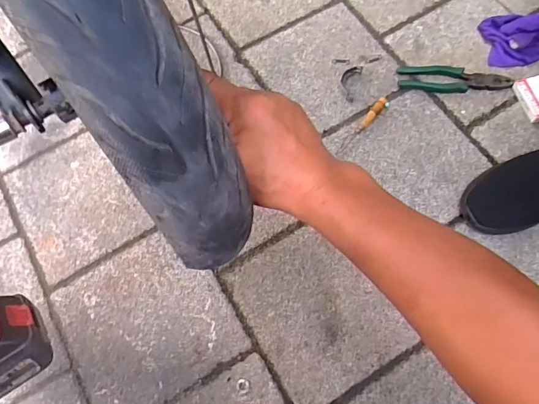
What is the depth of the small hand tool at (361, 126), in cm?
74.4
